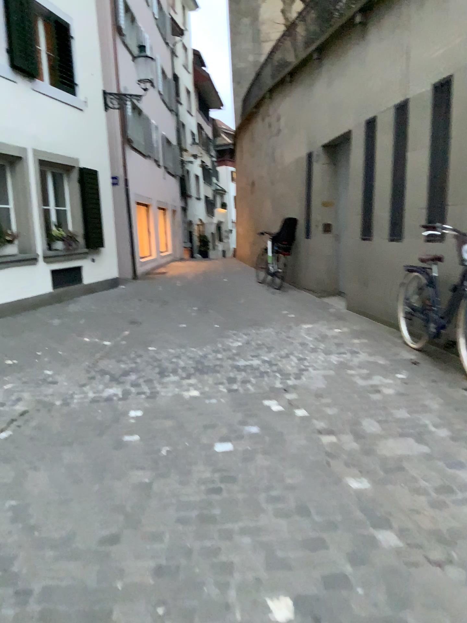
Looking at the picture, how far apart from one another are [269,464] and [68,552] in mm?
1110

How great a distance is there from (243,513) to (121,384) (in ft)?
8.05

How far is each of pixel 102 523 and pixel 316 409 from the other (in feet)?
5.65

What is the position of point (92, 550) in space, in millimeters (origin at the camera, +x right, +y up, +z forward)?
(-582, -1020, 2141)

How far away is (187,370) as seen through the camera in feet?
15.9

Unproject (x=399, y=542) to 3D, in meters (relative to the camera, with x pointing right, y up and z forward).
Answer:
(0.65, -0.93, 2.02)

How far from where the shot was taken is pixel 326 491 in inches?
96.8

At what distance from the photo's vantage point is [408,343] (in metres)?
4.72

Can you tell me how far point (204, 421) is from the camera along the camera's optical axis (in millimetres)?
3520

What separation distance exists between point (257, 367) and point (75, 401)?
162 cm

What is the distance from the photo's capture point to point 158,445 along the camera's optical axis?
10.4 feet

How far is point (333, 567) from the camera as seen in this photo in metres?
1.91

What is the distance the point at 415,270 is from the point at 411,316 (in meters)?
0.41

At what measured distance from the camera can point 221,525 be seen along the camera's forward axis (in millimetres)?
2238

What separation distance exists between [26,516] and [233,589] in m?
1.18

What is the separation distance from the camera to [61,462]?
305 centimetres

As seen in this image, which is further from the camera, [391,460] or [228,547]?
[391,460]

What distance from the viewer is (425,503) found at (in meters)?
2.28

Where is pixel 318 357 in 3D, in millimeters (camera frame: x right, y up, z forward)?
(815, -502, 4871)
